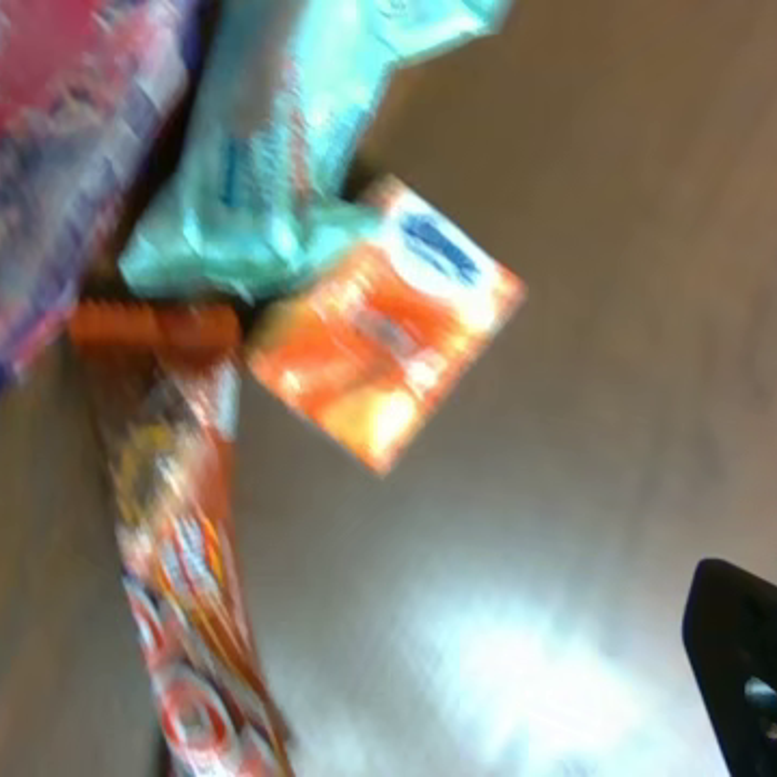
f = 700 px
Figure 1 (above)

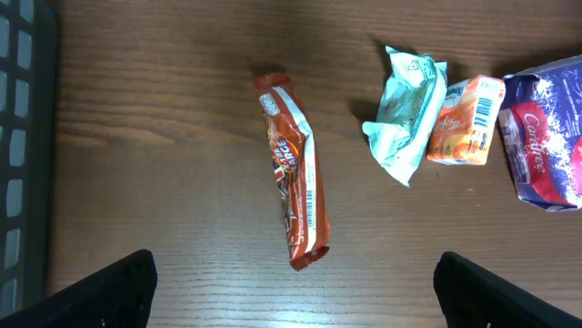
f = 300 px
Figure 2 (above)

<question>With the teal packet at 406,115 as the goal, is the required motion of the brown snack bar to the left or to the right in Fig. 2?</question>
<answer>Right.</answer>
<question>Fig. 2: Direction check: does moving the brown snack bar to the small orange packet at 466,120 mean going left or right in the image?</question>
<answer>Right.</answer>
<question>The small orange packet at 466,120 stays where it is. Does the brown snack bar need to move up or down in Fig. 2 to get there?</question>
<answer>Up.</answer>
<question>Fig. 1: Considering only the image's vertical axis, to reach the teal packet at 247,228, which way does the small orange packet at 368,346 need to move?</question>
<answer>Up.</answer>
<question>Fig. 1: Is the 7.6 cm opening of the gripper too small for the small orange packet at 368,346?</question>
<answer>Nope.</answer>
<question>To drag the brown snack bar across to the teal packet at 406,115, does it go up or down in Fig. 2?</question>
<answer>Up.</answer>
